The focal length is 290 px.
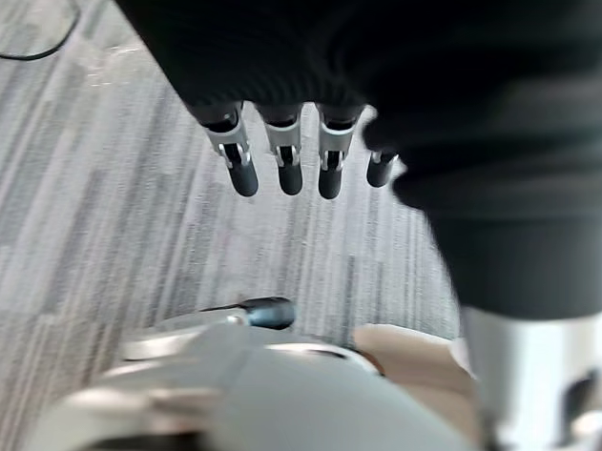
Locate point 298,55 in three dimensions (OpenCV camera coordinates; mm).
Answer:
(-1, -38, 67)

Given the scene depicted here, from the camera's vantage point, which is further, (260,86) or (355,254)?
(355,254)

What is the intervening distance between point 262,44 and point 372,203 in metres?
0.64

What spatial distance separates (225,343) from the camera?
0.24m

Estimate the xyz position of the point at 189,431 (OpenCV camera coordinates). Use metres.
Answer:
(-0.052, 0.097, 0.133)

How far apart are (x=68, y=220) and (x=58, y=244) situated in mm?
46

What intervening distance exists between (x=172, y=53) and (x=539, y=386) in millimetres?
118

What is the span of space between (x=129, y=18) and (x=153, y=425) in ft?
0.55

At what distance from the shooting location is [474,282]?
0.208 ft

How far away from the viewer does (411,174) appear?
0.07 metres

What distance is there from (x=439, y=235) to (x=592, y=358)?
1.61 inches

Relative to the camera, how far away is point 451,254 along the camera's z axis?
2.56 inches

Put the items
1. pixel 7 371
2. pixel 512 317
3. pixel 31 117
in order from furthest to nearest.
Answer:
pixel 31 117 → pixel 7 371 → pixel 512 317

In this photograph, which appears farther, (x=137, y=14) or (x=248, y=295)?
(x=248, y=295)

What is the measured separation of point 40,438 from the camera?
0.16 m

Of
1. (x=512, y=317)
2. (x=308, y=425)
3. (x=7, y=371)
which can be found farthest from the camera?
(x=7, y=371)

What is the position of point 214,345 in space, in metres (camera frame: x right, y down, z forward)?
(-0.071, 0.098, 0.234)

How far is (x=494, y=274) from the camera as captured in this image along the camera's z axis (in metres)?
0.06

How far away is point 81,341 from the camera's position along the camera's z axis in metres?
0.49

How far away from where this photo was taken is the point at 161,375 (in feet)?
0.58

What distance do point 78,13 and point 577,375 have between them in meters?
0.96

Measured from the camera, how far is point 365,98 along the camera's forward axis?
0.07 m
